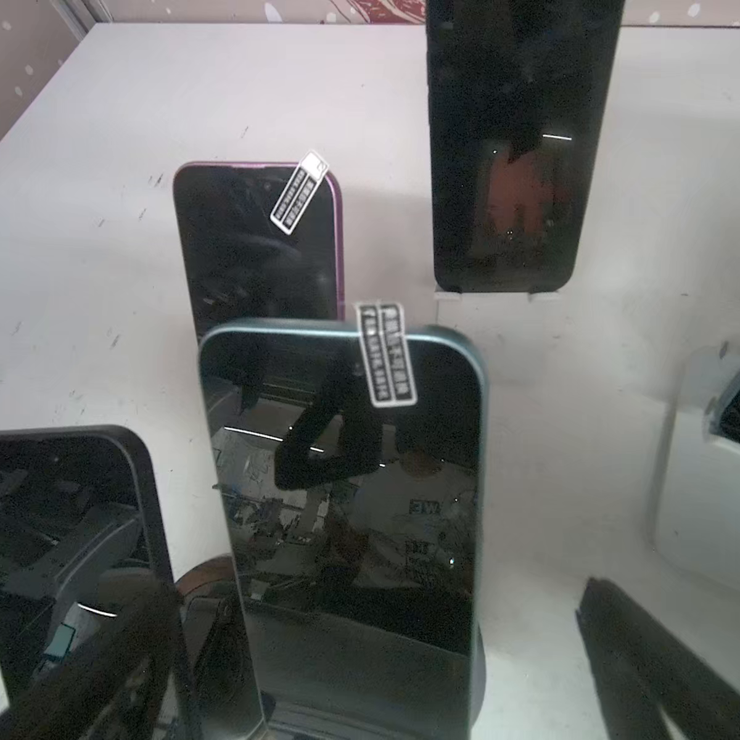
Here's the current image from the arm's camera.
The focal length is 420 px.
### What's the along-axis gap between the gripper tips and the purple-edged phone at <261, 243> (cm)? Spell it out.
Eleven centimetres.

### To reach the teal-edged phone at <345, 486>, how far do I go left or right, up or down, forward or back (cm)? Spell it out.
One centimetre left, one centimetre up and two centimetres forward.

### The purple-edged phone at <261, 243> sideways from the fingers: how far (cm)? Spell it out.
Five centimetres left.

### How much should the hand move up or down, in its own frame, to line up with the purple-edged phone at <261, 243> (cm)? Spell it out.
Five centimetres up.

